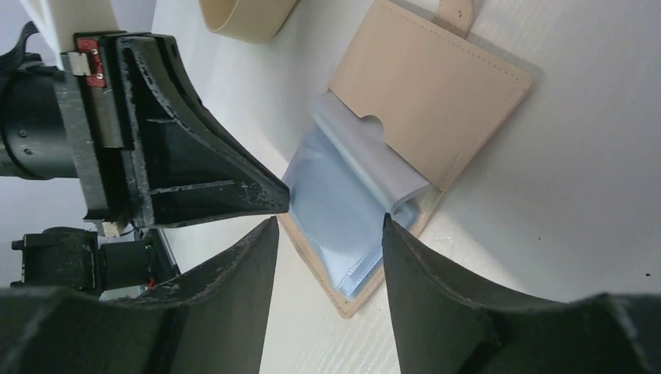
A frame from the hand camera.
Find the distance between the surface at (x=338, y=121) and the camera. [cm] 19.4 cm
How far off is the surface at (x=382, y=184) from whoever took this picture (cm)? 16.5 cm
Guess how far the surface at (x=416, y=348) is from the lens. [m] 0.092 m
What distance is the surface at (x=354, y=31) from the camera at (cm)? 20.5 cm
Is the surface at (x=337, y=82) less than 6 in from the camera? nope
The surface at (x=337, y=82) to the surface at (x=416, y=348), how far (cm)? 15.8 cm
